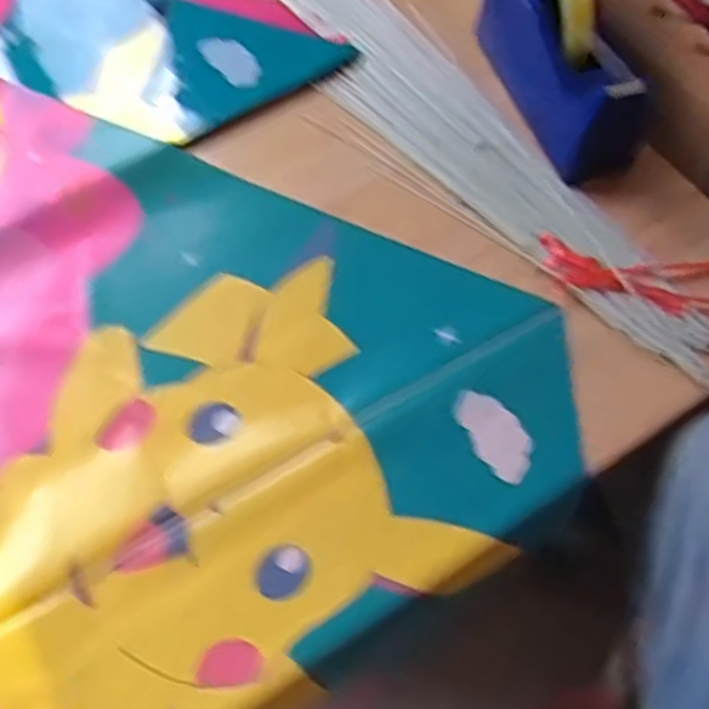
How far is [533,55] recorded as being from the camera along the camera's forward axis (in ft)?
2.290

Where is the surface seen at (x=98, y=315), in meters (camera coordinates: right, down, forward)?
(-0.204, -0.032, 0.648)

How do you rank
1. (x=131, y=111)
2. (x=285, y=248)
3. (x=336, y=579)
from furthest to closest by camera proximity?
(x=131, y=111) > (x=285, y=248) > (x=336, y=579)

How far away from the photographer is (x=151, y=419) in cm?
60.7

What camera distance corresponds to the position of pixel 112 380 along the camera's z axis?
61.8 centimetres

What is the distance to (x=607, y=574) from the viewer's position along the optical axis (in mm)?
862

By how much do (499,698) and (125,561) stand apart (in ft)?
1.725

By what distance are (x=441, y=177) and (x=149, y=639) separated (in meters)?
0.434

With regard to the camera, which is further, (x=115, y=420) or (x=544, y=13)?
(x=544, y=13)

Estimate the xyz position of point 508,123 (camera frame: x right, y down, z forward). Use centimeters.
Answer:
(14.2, -21.5, 74.3)

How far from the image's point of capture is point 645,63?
2.359 ft

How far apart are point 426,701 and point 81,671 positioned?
1.647 ft

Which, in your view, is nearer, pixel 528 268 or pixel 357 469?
pixel 357 469

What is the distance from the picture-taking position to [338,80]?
2.526 feet

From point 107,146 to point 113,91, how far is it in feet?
0.341

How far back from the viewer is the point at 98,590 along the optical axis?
54.7 cm

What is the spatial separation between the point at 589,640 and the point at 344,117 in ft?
1.953

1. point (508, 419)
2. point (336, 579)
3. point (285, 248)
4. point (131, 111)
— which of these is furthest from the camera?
point (131, 111)

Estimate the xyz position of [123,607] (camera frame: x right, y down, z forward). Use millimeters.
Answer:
(-150, 163, 543)

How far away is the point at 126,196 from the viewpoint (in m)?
0.688

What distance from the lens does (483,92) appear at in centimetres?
76.5

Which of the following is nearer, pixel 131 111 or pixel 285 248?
pixel 285 248

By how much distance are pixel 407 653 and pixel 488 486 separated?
1.358ft
